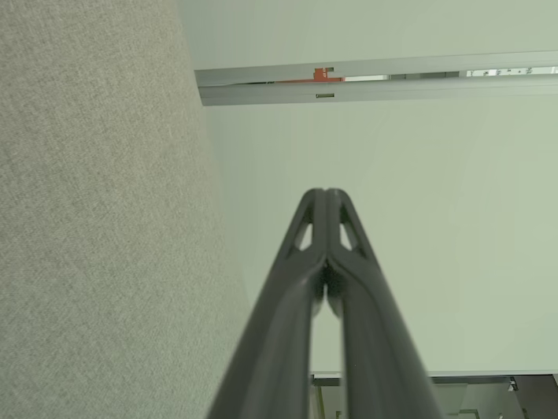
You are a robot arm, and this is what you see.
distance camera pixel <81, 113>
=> Looks like 215 mm.
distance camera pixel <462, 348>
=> Looks like 1135 mm.
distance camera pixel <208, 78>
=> Looks like 720 mm.
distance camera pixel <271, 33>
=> Looks like 651 mm.
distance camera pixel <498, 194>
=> Looks like 794 mm.
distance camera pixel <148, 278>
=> Looks like 284 mm.
